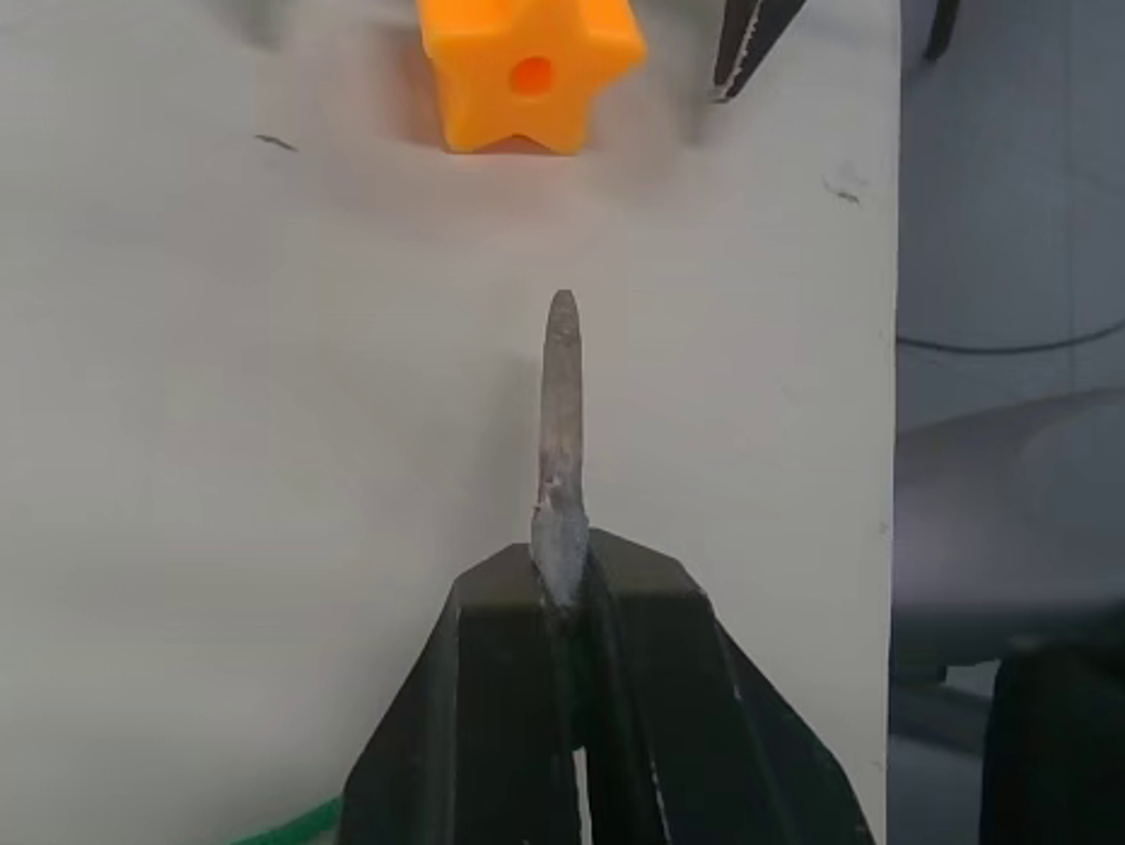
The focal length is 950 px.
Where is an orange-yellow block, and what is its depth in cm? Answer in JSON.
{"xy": [529, 25], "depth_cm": 13.7}
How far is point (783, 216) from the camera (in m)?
0.161
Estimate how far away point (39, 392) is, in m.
0.120
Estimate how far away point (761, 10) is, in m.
0.147
